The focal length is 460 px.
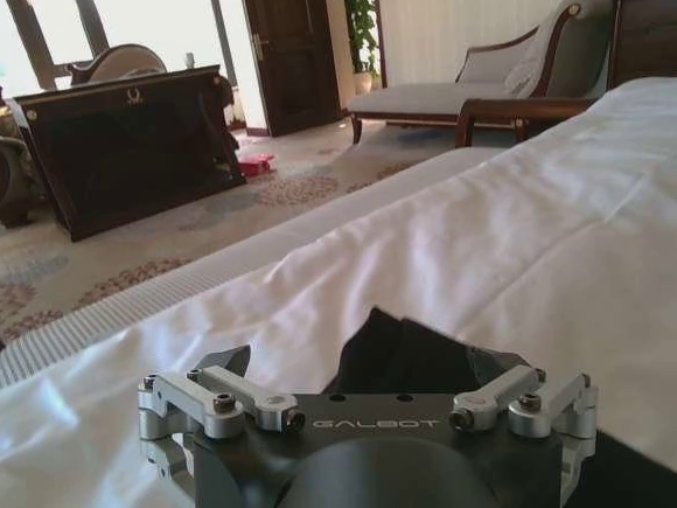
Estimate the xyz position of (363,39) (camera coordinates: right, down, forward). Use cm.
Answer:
(28.9, -247.2, 521.4)

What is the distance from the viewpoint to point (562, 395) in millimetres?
139

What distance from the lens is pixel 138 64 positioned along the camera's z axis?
13.191ft

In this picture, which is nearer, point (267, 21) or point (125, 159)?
point (125, 159)

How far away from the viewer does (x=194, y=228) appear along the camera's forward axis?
2.570 metres

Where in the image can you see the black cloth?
(404, 349)

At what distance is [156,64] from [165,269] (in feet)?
9.206

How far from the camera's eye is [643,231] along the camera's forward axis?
0.453 m

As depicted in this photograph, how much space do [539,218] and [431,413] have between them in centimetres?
45.0

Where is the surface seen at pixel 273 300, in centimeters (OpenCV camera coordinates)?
(-6.5, 4.7, 45.8)

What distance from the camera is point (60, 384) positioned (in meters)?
0.374

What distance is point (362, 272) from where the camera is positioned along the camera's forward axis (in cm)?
48.7

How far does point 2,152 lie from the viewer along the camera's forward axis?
9.454ft

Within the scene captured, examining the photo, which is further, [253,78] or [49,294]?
[253,78]

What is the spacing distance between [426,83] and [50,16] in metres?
3.549

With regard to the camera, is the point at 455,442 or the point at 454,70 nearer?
the point at 455,442

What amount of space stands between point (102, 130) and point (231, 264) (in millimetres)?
2255

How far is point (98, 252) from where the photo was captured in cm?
241.6
